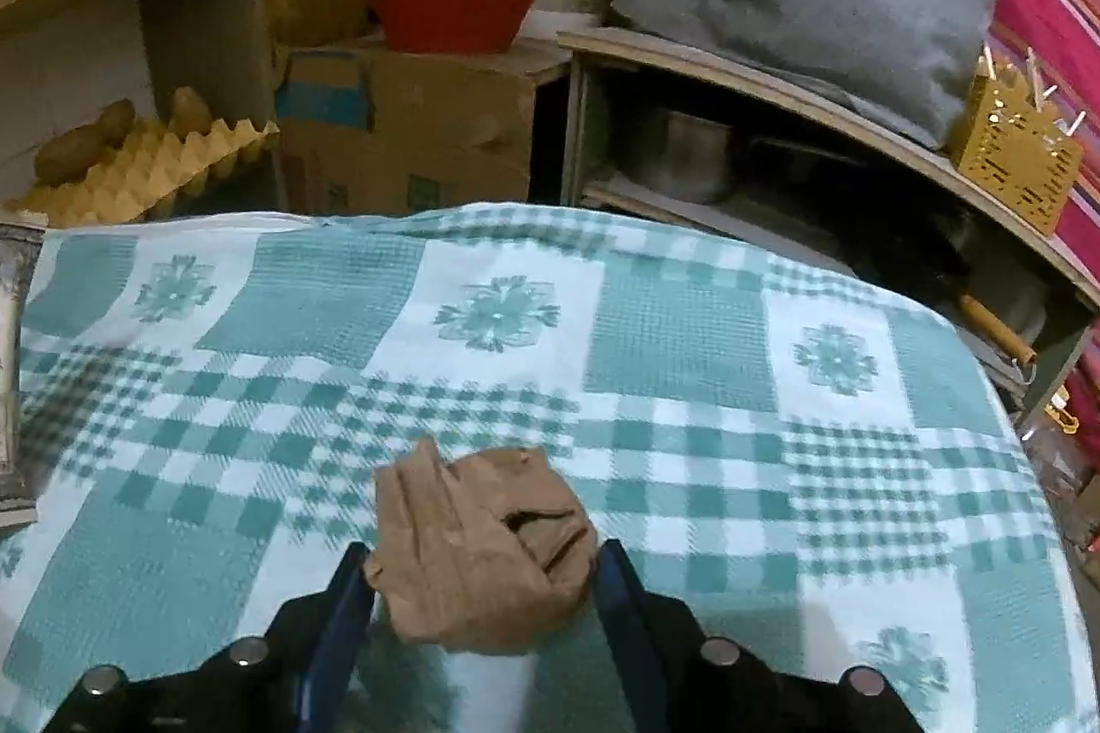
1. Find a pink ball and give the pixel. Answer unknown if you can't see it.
unknown
